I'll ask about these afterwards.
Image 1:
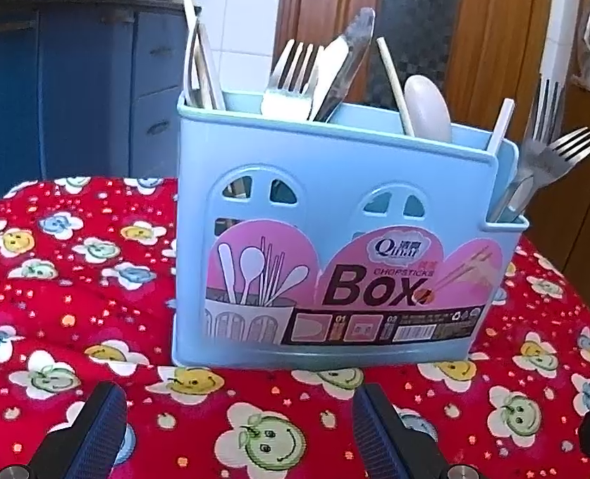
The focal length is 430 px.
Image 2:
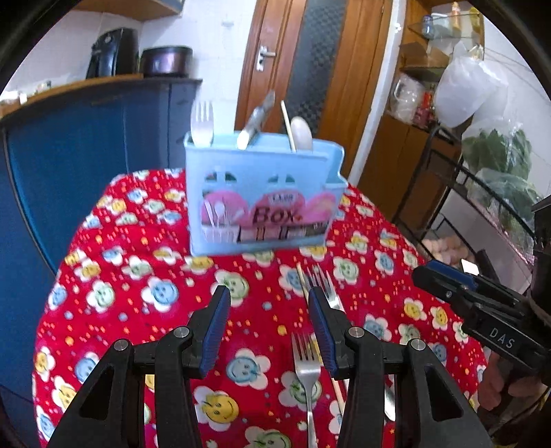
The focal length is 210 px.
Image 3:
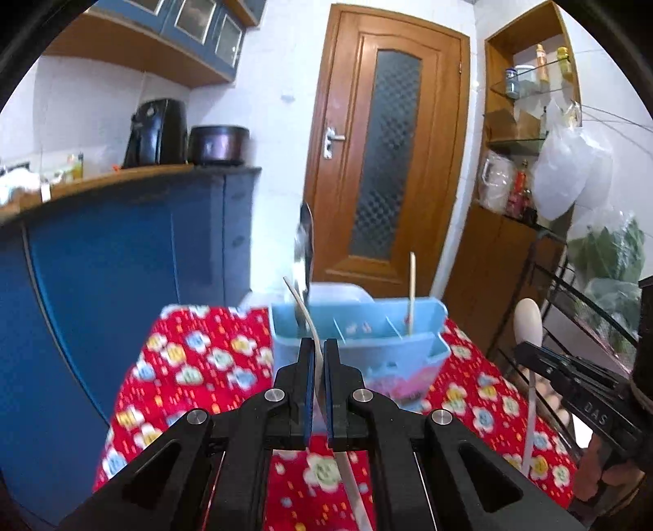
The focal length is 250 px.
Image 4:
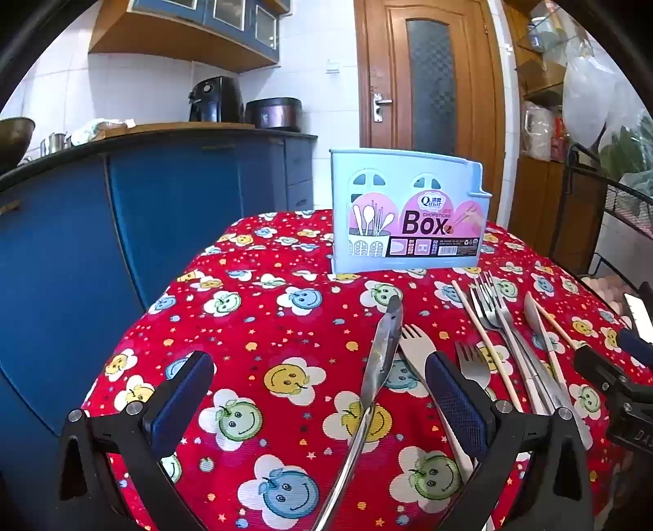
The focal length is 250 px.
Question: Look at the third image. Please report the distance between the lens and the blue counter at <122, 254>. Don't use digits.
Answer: forty-five centimetres

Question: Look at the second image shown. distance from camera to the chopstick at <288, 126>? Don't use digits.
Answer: twenty-three centimetres

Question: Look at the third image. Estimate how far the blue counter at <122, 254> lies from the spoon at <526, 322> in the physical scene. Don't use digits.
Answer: seventy centimetres

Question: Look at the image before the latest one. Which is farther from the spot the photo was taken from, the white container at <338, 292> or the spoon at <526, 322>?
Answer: the white container

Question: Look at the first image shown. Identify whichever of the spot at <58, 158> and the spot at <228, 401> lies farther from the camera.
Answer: the spot at <58, 158>

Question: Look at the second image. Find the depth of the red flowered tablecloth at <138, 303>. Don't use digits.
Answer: eighteen centimetres

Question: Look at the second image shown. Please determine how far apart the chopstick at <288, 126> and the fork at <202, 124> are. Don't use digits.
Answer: ten centimetres

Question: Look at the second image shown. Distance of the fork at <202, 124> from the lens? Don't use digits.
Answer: twenty centimetres

